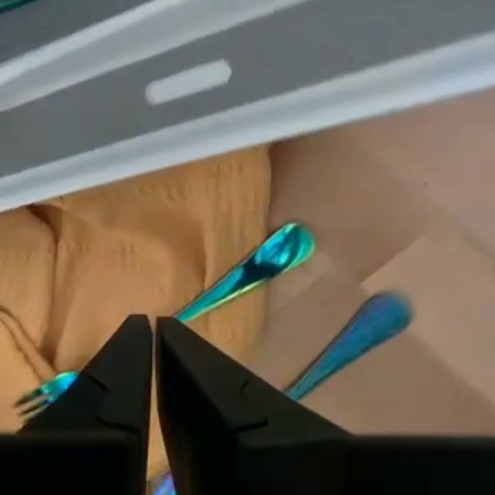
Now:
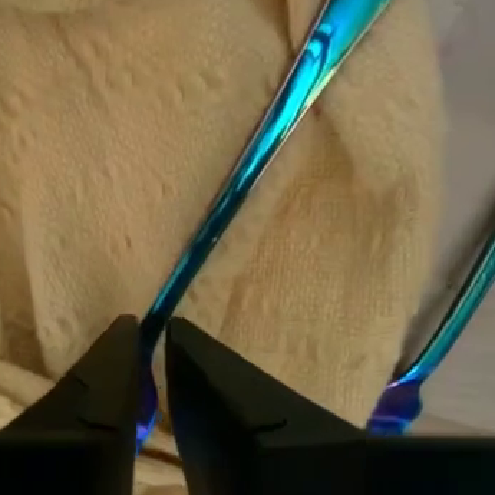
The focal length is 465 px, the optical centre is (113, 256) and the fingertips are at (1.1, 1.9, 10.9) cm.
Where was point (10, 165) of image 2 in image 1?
[78, 272]
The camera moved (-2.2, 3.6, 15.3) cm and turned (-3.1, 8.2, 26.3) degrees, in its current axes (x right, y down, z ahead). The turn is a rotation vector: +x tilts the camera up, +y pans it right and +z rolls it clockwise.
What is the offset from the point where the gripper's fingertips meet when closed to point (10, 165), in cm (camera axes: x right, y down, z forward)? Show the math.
Match in image 1: (78, 272)
Lens distortion: small
With the camera's turn undone = (78, 272) rotated by (3.1, -8.2, -26.3) degrees = (18, 277)
Shift in y = 277 - 165 = 112 px
Pixels from centre = 277 - 256 = 21 px
Depth = (focal length * move down - pixels from centre * move ahead) / shift = (465 * 3.6 - 21 * 15.3) / 112 = (1674 - 321.3) / 112 = 1352.7 / 112 = 12.1 cm
Right of the camera = (x - centre x) * depth / focal length = (10 - 113) * 12.1 / 465 = -2.7 cm
Down from the camera = (y - centre y) * depth / focal length = (165 - 256) * 12.1 / 465 = -2.4 cm
Offset = (right, down, depth) - fingertips = (-2.7, -2.4, 12.1) - (1.1, 1.9, 10.9) = (-3.8, -4.3, 1.2) cm
Is that point where the fingertips would close? no
